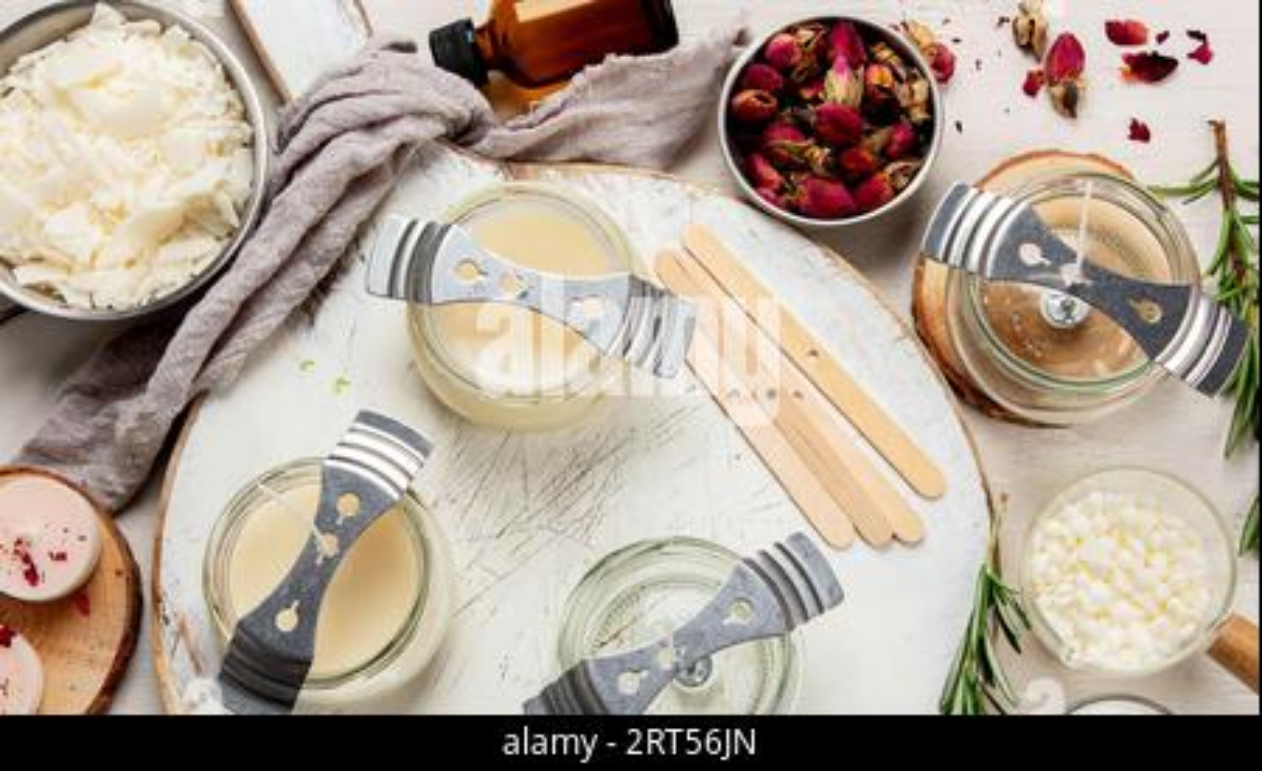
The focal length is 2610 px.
From this photo, how wide is the glass jar with pale yellow wax at (x=360, y=595) in millimetres?
Answer: 76
longest dimension the metal wick holder clip at (x=542, y=292)
Use millimetres.
Answer: 99
What does the metal wick holder clip at (x=542, y=292) measure across in millimetres?
Answer: 21
Tell me the actual length of the wooden craft stick at (x=797, y=410). Use millimetres.
Answer: 116
At what distance from the camera does the wooden craft stick at (x=797, y=410) appear in millimetres?
Answer: 819
